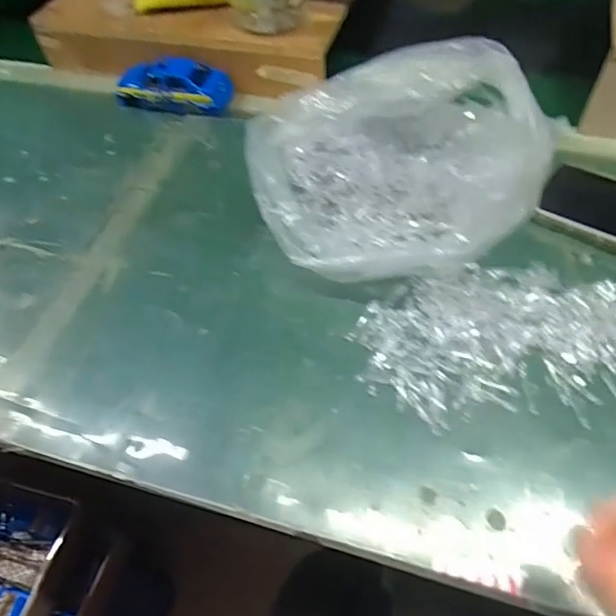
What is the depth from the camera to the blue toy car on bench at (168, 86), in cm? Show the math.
Edge pixels: (118, 80), (234, 94)
Physical span parallel to the image plane ≈ 12.8 cm
Apparent span = sqrt((234 - 118)^2 + (94 - 80)^2) = 117 px
Focal length ≈ 510 px
Distance from the camera = focal length * physical span / apparent span = 510 * 12.8 / 117 = 55.8 cm
